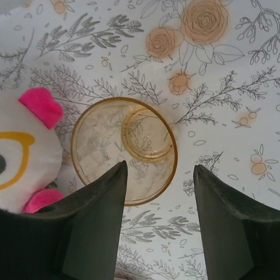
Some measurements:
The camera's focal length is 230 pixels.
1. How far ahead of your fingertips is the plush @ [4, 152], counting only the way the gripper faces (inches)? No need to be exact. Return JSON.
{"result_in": 1}
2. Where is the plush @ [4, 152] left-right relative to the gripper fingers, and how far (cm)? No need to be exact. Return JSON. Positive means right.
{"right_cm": -12}
